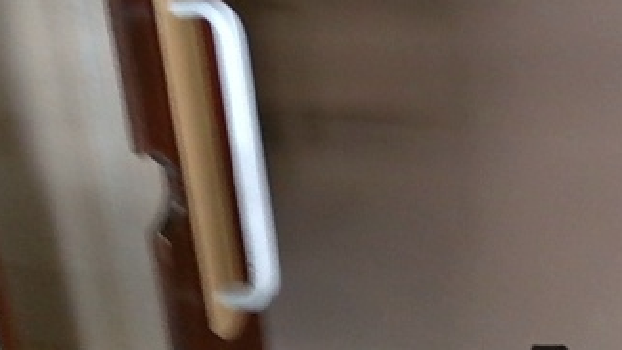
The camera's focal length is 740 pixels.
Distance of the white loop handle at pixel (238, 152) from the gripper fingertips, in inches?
About 9.0in.
